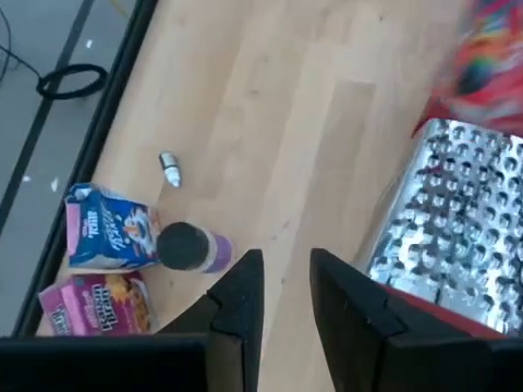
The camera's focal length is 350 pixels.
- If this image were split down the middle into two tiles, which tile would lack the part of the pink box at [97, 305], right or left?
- Right.
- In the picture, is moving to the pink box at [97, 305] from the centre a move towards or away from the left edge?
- Towards.
